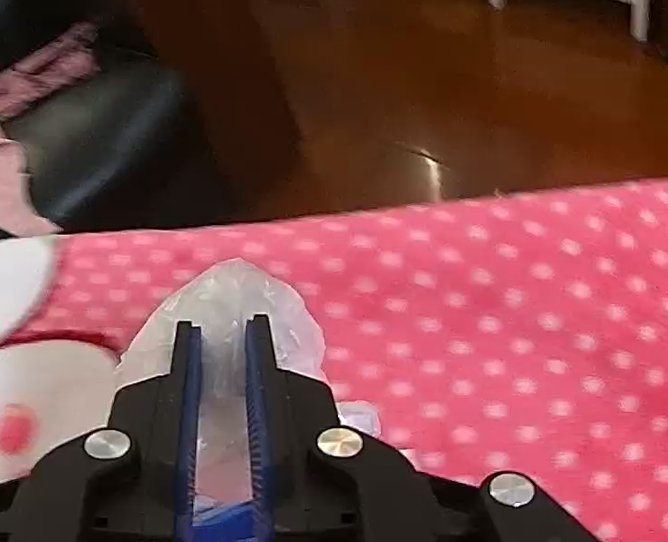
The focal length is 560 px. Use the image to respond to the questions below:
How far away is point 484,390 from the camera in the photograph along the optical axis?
22.9 cm

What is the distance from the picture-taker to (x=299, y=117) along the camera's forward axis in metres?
1.13

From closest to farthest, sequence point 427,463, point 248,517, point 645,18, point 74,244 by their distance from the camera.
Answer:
point 248,517
point 427,463
point 74,244
point 645,18

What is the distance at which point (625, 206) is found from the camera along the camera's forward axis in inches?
9.41

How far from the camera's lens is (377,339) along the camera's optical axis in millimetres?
253

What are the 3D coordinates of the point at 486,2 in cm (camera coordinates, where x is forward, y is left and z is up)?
(120.0, -38.9, 61.6)

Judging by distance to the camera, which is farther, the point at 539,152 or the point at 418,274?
the point at 539,152

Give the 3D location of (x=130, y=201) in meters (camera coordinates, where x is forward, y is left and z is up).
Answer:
(0.718, 0.273, 0.091)

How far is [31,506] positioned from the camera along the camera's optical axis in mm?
63

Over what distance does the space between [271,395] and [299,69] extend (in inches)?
48.31

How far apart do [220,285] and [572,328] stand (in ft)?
0.54

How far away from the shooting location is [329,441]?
0.09 metres

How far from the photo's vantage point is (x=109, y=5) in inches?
26.55

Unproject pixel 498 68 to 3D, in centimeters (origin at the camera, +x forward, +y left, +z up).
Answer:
(106.2, -34.8, 39.4)

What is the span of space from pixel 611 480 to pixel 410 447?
8.6 cm

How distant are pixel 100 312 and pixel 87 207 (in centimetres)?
42.6

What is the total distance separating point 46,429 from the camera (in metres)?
0.26

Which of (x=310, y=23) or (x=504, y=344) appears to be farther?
(x=310, y=23)

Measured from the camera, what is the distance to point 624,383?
0.690 feet

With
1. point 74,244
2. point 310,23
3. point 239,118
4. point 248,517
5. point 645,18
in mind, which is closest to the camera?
point 248,517

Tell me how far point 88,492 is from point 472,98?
1.07 metres

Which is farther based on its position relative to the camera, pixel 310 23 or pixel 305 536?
pixel 310 23

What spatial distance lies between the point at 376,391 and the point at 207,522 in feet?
0.29
